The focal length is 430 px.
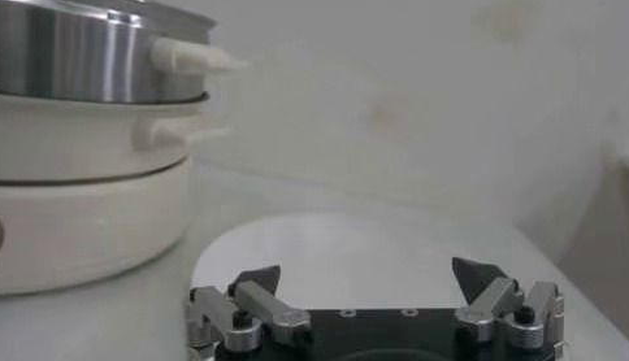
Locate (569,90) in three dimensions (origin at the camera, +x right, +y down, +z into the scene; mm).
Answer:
(416, -147, 659)

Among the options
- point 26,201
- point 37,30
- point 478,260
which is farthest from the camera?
point 478,260

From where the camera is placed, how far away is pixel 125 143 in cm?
33.1

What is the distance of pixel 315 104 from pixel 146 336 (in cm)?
46.1

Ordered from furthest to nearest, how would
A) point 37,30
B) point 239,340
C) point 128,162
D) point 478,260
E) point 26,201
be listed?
1. point 478,260
2. point 128,162
3. point 26,201
4. point 37,30
5. point 239,340

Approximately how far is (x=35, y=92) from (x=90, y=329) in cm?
16.1

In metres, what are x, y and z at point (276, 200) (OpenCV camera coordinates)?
(-0.052, 0.028, 0.614)

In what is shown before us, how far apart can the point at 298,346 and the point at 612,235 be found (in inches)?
30.70

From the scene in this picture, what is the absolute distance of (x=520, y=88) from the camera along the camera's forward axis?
2.178 feet

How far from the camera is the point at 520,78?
0.660 meters

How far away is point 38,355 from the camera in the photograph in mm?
278

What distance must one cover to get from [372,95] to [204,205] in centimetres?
31.2

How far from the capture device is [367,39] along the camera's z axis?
0.660 metres

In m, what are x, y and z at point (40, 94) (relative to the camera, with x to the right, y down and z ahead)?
(-0.172, -0.055, 0.282)

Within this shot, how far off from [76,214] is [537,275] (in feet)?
1.665

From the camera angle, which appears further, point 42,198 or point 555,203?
point 555,203

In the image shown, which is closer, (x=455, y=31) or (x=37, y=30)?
(x=37, y=30)

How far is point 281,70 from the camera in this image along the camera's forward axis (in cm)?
68.0

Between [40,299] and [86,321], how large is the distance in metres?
0.045

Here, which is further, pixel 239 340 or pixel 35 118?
pixel 35 118

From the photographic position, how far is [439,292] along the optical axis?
0.423 metres

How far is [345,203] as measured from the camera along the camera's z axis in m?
0.662

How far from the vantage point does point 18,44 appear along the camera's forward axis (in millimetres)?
270
